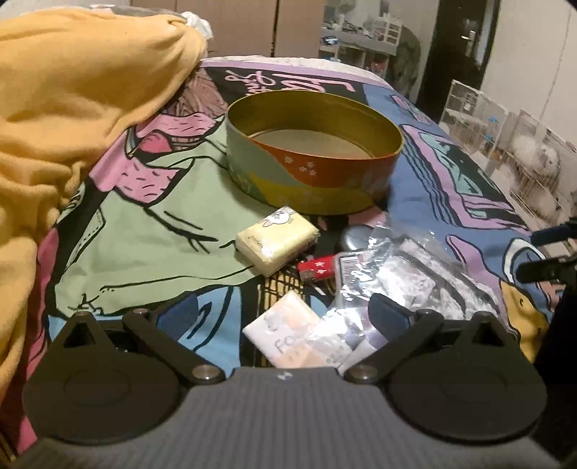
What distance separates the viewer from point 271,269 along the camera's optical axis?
10.35 inches

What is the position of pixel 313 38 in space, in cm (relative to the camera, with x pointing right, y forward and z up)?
(23.5, 183.0, 160.1)

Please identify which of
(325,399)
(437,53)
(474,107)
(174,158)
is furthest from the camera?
(437,53)

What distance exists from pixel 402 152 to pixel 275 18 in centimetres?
195.4

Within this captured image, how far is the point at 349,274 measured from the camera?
0.747 ft

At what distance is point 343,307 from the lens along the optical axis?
0.201 metres

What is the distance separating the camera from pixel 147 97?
0.467 metres

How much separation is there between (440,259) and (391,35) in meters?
2.878

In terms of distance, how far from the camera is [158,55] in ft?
1.414

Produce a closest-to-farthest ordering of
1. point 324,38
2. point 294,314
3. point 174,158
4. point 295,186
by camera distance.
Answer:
point 294,314 < point 295,186 < point 174,158 < point 324,38

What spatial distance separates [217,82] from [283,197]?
1.785 ft

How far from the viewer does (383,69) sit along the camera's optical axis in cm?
234.1

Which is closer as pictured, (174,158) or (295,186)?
(295,186)

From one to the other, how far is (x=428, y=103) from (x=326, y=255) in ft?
9.852

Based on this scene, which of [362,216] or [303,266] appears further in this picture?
[362,216]

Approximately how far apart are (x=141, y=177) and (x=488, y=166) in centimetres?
193.9

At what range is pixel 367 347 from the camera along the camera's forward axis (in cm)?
17.7

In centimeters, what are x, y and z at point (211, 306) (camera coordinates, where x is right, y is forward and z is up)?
(-6.5, 22.5, -6.8)

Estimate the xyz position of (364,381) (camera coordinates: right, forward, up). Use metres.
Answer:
(0.020, 0.058, -0.038)

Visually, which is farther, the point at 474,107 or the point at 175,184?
the point at 474,107

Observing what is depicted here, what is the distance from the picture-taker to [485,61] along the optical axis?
5.000ft

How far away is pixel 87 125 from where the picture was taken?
0.310 m

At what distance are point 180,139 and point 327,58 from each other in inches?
84.87
